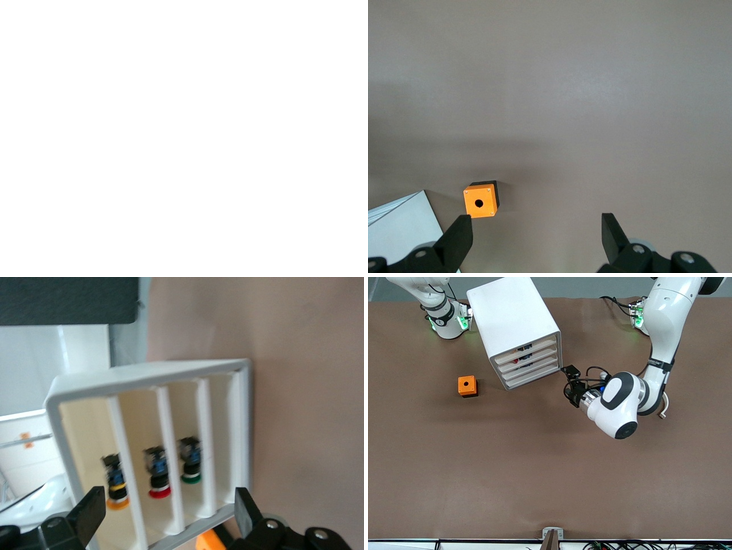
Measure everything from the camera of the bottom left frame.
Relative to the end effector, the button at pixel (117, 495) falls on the left.
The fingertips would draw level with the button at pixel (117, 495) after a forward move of 6.4in.
